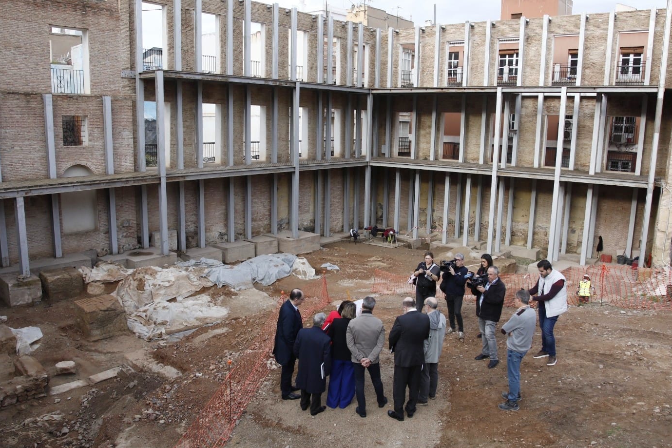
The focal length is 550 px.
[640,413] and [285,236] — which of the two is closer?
[640,413]

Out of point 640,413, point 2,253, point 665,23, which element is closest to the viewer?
point 640,413

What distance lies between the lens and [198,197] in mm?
20047

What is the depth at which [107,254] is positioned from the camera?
58.9 ft

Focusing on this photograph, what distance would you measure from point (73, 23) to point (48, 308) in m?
8.48

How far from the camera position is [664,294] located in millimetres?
13462

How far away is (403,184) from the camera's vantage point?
26.3m

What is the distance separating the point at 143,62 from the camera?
18107 millimetres

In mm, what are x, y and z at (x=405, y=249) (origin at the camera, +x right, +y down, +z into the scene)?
(3023, 1093, 23928)

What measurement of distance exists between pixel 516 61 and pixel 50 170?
1810 cm

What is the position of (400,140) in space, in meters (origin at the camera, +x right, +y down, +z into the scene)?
(3.24, -4.19, 27.47)

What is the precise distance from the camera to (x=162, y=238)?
1775 cm

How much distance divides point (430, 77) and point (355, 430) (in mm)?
19716

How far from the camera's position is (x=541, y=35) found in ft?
71.1

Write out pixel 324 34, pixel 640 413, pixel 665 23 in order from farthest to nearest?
pixel 324 34 → pixel 665 23 → pixel 640 413

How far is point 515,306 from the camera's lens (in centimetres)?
1357

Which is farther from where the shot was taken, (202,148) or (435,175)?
(435,175)

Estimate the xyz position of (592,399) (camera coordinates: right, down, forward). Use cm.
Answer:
(366, 251, 793)

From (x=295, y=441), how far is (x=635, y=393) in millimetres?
4963

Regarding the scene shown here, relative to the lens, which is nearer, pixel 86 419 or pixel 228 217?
pixel 86 419

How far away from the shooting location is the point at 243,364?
34.1ft

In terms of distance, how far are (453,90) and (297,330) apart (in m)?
15.5

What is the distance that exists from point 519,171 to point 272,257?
9.87 m
